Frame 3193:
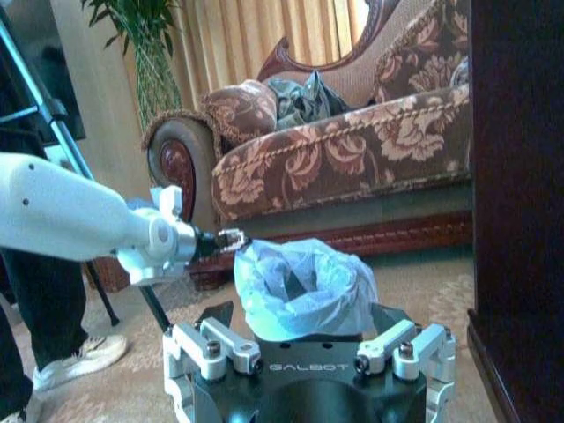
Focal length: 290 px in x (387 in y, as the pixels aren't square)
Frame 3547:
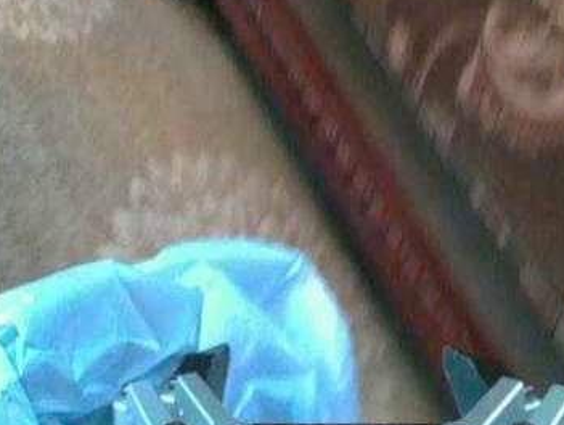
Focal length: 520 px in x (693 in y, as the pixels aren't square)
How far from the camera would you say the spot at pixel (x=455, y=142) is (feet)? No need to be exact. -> about 2 feet
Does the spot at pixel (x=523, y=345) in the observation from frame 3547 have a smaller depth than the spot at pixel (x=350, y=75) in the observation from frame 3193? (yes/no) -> yes
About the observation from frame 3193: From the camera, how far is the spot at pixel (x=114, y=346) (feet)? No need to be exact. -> about 3 feet
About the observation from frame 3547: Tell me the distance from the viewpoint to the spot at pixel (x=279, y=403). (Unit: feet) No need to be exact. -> about 1 foot
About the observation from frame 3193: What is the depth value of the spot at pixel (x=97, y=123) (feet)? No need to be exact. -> about 8 feet
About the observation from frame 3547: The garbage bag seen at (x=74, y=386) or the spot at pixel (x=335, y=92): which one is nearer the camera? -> the garbage bag seen at (x=74, y=386)
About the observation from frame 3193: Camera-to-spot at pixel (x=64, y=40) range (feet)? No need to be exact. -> about 7 feet
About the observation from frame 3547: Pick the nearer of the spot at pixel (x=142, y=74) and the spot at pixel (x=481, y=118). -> the spot at pixel (x=481, y=118)
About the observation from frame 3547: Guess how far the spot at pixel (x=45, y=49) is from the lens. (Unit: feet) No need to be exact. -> about 2 feet
